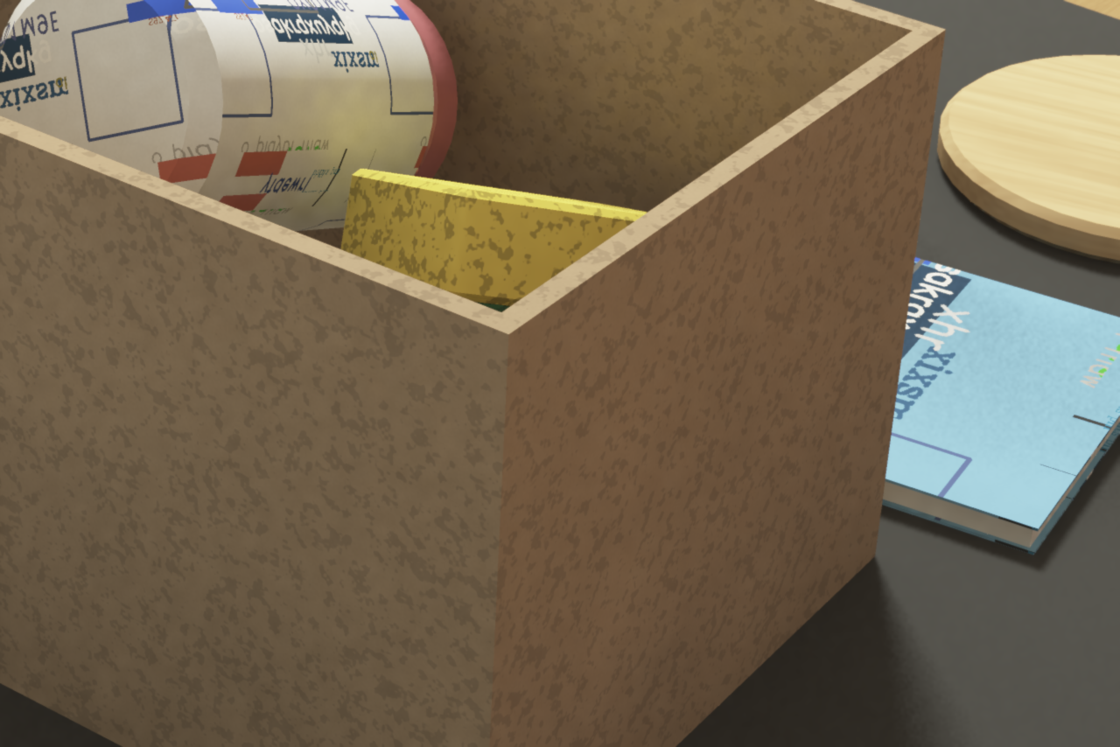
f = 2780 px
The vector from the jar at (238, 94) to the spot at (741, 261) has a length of 133 mm.
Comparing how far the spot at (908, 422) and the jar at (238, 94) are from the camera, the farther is the spot at (908, 422).
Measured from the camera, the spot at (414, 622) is 642 mm away.
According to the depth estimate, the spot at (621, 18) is 781 mm from the camera.
